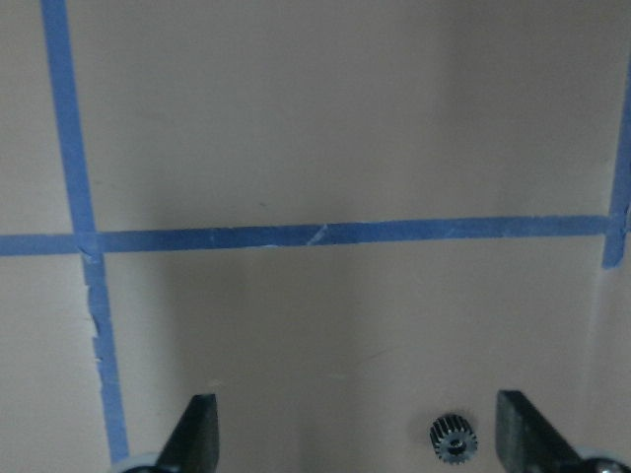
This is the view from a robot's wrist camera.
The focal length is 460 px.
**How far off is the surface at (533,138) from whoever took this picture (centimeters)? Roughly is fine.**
20

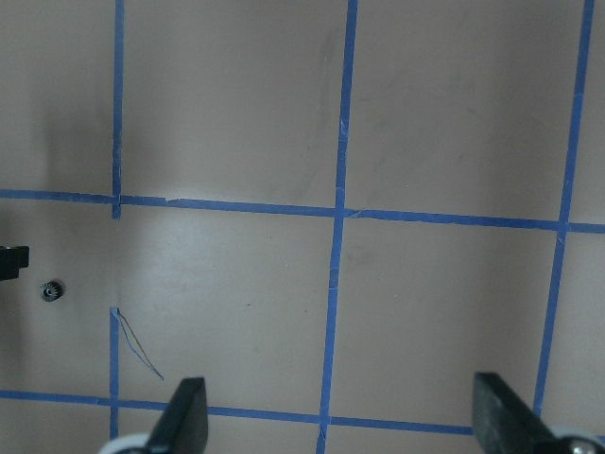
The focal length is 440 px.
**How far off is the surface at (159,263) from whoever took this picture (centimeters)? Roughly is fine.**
49

